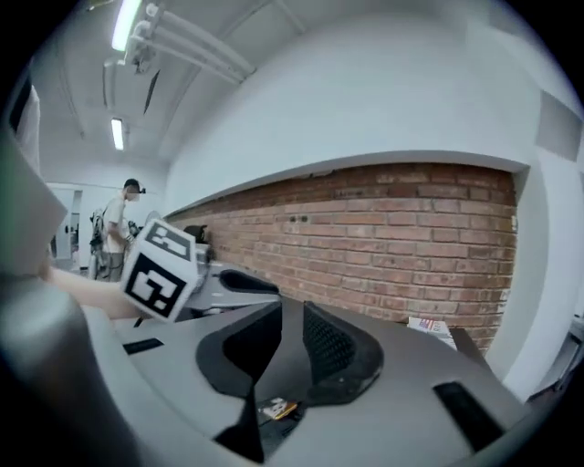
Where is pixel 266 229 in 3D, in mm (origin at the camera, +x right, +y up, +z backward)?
(-160, 29, -874)

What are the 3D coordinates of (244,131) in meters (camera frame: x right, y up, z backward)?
(-0.354, 0.760, -0.857)

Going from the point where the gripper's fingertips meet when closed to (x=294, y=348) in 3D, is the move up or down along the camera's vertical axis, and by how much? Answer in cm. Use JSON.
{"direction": "down", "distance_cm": 31.6}

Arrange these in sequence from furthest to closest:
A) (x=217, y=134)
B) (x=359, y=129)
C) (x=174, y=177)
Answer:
(x=174, y=177)
(x=217, y=134)
(x=359, y=129)

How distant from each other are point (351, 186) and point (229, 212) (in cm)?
98.8

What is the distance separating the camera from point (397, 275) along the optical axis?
0.472 metres

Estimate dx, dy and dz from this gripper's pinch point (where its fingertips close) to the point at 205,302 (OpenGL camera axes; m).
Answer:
(-0.086, -0.021, -0.019)

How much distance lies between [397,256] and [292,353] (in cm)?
52.5

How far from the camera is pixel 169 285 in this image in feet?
0.309

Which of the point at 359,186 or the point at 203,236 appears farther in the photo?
the point at 203,236

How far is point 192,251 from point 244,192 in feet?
3.245

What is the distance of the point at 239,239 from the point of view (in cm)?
104.0

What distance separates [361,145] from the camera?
0.431 metres

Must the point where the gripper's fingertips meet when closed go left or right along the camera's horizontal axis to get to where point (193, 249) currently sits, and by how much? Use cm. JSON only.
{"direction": "left", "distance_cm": 10.7}

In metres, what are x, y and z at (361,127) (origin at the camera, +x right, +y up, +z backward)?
(0.273, 0.417, -0.425)

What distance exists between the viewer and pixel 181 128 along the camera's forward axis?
6.795 feet

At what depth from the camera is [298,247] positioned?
2.427ft

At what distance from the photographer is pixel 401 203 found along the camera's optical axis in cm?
47.1

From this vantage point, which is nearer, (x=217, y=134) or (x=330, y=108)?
(x=330, y=108)

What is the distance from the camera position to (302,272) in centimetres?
72.1

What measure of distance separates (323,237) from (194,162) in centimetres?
188.6

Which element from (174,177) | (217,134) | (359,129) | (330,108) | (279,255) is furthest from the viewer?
(174,177)

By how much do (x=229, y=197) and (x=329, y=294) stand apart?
1.095m

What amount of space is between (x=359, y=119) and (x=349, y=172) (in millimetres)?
241

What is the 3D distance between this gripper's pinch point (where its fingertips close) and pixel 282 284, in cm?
73.0

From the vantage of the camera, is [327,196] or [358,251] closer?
[358,251]

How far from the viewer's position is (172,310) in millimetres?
97
